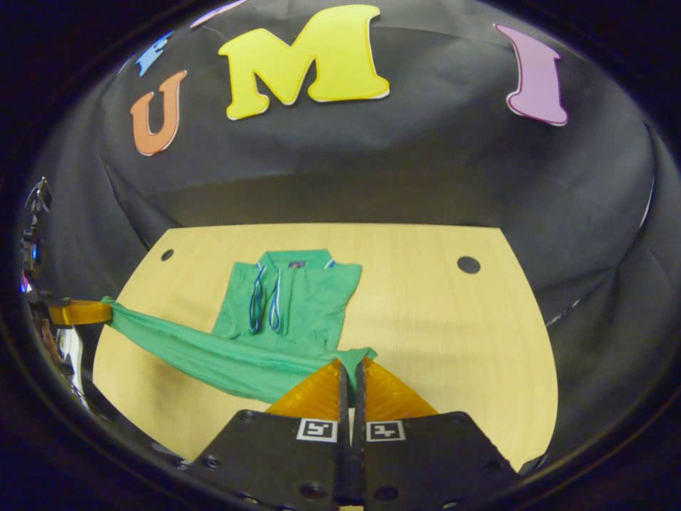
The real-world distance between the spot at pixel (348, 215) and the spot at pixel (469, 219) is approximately 314mm.
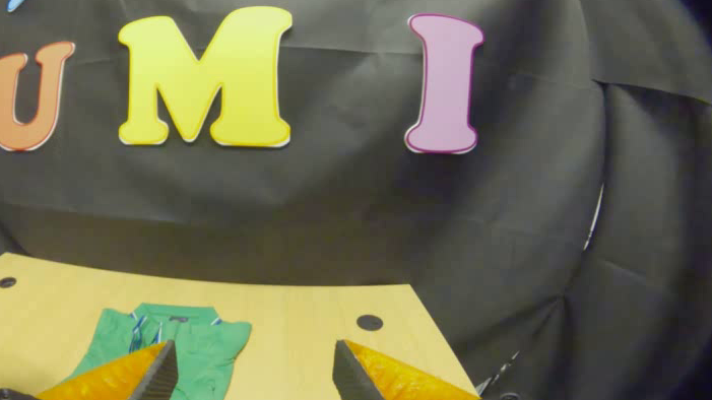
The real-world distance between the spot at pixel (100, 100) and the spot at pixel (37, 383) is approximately 628mm.
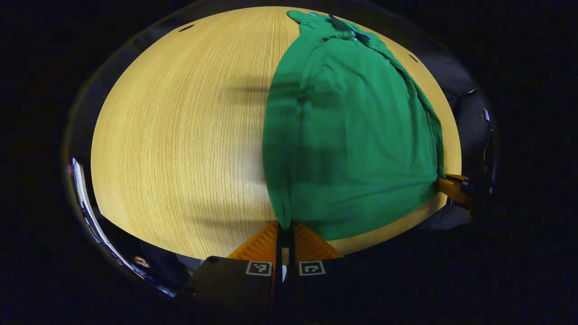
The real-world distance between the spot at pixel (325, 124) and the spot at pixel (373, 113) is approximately 77mm.
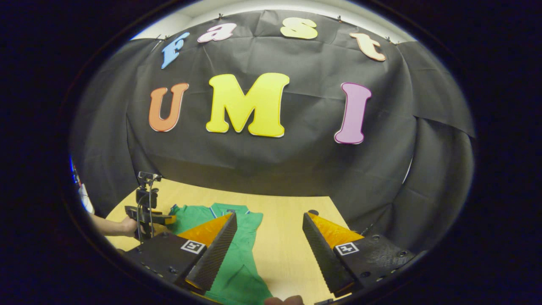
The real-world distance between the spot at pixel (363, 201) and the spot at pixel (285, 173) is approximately 502mm.
